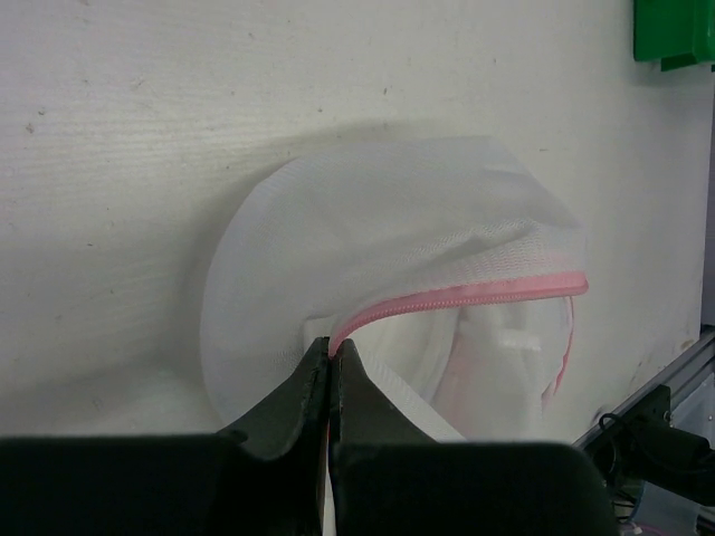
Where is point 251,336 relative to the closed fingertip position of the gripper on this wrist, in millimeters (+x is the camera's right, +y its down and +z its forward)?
(-42, 5, 47)

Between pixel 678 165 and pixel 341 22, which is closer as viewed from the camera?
pixel 341 22

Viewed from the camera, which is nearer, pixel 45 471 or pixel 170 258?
pixel 45 471

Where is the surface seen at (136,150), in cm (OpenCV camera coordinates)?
(-8.8, -4.7, 16.8)

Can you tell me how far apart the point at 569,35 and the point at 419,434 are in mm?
371

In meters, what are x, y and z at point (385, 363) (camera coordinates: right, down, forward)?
(0.012, 0.051, 0.242)

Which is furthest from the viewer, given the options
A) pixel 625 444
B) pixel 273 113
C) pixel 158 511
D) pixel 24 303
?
pixel 625 444

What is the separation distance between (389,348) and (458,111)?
153mm

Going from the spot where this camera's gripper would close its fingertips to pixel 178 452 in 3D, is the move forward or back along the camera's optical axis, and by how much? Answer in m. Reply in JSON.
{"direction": "back", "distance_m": 0.116}

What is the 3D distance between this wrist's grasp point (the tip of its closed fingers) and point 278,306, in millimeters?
63

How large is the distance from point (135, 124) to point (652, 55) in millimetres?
441

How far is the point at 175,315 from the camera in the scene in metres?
0.182

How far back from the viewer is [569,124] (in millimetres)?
350

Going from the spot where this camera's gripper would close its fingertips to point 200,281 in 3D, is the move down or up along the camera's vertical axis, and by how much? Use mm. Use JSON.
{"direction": "up", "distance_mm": 20}

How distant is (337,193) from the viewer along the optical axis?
217 millimetres

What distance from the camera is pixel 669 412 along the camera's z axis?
529 millimetres

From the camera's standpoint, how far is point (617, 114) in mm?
397

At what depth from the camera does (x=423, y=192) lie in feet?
0.781

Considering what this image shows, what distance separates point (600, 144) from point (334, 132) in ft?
0.925

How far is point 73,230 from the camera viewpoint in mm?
158

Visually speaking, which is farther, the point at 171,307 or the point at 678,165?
the point at 678,165

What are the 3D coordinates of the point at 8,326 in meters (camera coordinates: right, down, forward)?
(-0.124, 0.019, 0.149)

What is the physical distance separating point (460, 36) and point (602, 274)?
0.267 metres

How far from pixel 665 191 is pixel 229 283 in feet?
1.645

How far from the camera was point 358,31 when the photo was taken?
22.2cm

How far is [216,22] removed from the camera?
18.0cm

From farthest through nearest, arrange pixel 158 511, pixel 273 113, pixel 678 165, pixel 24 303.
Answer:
pixel 678 165
pixel 273 113
pixel 24 303
pixel 158 511
